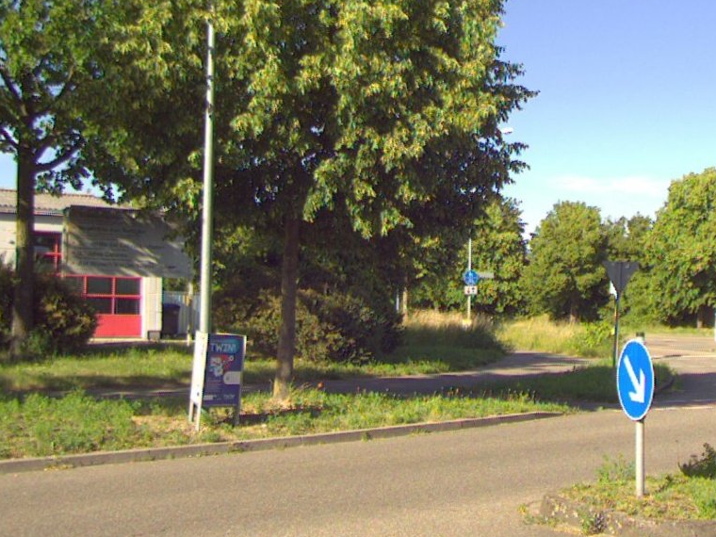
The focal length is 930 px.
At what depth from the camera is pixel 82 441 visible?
10165mm

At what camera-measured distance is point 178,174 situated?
12.4 m

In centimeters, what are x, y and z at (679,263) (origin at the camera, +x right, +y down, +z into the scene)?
(2373, -37, 6769)

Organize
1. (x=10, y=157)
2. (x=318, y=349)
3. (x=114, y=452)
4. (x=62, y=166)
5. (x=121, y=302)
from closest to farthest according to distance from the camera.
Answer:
1. (x=114, y=452)
2. (x=10, y=157)
3. (x=62, y=166)
4. (x=318, y=349)
5. (x=121, y=302)

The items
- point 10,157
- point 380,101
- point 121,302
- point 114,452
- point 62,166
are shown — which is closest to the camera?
point 114,452

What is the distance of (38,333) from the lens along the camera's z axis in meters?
19.4

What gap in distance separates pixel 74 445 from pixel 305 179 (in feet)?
16.4

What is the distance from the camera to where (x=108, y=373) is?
57.7 ft

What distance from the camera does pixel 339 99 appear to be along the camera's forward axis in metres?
12.0

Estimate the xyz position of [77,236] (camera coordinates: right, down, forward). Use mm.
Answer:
(-6675, -727, 22335)

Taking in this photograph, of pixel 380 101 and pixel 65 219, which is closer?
pixel 380 101

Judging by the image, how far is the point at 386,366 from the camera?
72.1ft

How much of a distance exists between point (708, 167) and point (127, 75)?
212ft

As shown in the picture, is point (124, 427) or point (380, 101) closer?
point (124, 427)

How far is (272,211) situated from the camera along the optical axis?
15775 millimetres

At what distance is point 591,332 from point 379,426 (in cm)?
2478

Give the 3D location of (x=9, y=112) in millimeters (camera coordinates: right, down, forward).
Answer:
(-8448, -3645, 22895)

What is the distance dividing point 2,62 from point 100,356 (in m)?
5.97

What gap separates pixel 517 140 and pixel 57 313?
35.9 ft

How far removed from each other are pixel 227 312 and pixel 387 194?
8.33 metres

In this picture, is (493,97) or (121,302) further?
(121,302)

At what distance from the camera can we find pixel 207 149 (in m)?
12.7

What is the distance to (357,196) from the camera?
13.2 meters
